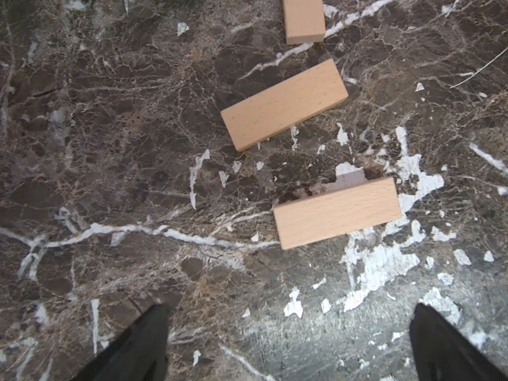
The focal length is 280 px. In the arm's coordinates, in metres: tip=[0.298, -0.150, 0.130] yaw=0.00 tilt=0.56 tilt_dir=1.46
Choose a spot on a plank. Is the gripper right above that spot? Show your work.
Plank: at (311, 92)
Spot straight below the gripper: (280, 248)
Offset right in the picture ≈ 0.023 m
Offset up in the picture ≈ 0.107 m
Picture right, in the arm's axes = (cos(yaw), sin(yaw)) = (cos(0.00), sin(0.00)) = (1.000, 0.000)
Picture up, in the arm's axes = (-sin(yaw), cos(yaw)) = (0.000, 1.000)
Move = offset right × picture right + offset up × picture up = 0.023 × (1.000, 0.000) + 0.107 × (0.000, 1.000) = (0.023, 0.107) m
Target = tip + move = (0.298, -0.150) + (0.023, 0.107) = (0.321, -0.043) m
Length of the move = √(0.023² + 0.107²) = 0.109 m
Lined up (within 0.02 m)? 0.109 ≥ 0.02, so no
